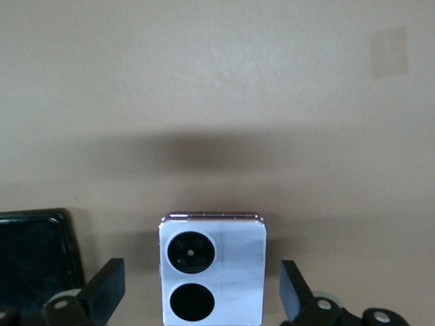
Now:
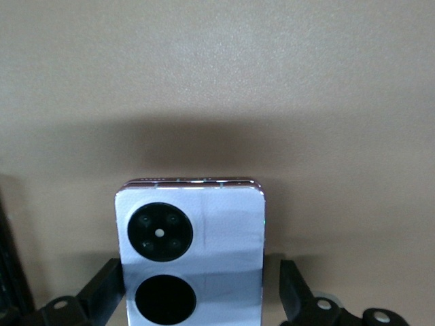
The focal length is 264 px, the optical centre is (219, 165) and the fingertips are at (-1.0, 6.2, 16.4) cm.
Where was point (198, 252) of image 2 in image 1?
[217, 267]
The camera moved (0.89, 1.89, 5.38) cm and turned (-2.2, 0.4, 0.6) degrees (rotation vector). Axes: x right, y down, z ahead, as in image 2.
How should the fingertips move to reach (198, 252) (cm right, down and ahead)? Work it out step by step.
In image 1: (217, 267)
Lens distortion: small
Without the rotation = (217, 267) rotated by (2.2, -0.4, -0.6) degrees = (216, 256)
Parallax in x = 216 - 198 = 18 px
Pixels from centre = 216 - 219 = -3 px
Depth = (focal length * move right - pixels from centre * move ahead) / parallax = (264 * 0.89 - (-3) * 5.38) / 18 = (234.96 - (-16.14)) / 18 = 251.1 / 18 = 13.9 cm
Right of the camera = (x - centre x) * depth / focal length = (198 - 219) * 13.9 / 264 = -1.1 cm
Down from the camera = (y - centre y) * depth / focal length = (252 - 165) * 13.9 / 264 = 4.6 cm
From the fingertips = (right, down, depth) - fingertips = (-1.1, 4.6, 13.9) - (-1.0, 6.2, 16.4) = (-0.1, -1.6, -2.5) cm
Between the fingers? no
